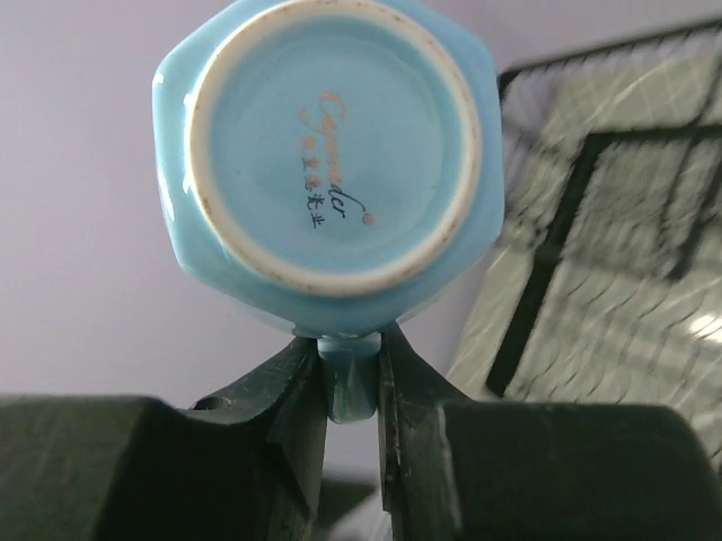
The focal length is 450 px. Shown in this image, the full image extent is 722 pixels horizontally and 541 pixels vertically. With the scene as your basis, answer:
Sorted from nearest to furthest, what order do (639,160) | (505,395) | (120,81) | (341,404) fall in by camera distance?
(341,404), (120,81), (639,160), (505,395)

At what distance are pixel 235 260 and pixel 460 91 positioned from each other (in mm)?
54

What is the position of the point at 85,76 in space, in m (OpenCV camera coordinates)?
(-0.326, -0.220, 0.502)

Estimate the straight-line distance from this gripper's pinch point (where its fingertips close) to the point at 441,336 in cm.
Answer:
67.8

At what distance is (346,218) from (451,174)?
2.2cm

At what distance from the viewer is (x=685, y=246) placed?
1.739 ft

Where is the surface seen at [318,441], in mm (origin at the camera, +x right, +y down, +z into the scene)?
(-12, 41, 104)

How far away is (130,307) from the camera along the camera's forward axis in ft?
1.858

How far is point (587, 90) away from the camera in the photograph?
0.721 m

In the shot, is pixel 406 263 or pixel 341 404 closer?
pixel 406 263

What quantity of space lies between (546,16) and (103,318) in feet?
2.435

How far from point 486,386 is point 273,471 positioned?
711mm

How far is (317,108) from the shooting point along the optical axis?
8.6 centimetres

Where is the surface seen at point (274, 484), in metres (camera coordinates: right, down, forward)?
(-0.014, 0.031, 0.063)

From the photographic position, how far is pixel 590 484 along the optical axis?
30 millimetres

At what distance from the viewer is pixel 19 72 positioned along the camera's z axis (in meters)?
0.477

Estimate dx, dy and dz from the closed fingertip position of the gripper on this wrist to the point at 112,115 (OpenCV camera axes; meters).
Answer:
(-0.300, -0.200, 0.373)

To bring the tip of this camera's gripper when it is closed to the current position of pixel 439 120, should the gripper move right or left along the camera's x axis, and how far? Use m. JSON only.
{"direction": "right", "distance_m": 0.019}

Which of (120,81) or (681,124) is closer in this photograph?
(120,81)

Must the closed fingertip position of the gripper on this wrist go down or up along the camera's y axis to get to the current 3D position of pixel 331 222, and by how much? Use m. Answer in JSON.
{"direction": "up", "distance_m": 0.027}

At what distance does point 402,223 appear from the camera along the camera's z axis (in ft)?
0.285

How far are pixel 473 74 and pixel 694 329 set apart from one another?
1.788 feet

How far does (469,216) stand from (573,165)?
0.701m

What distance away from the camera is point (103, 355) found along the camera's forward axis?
1.848 ft

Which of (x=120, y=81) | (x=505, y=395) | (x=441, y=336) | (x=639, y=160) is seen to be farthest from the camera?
(x=441, y=336)

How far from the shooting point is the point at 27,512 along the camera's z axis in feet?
0.095

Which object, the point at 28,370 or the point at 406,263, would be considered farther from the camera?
the point at 28,370
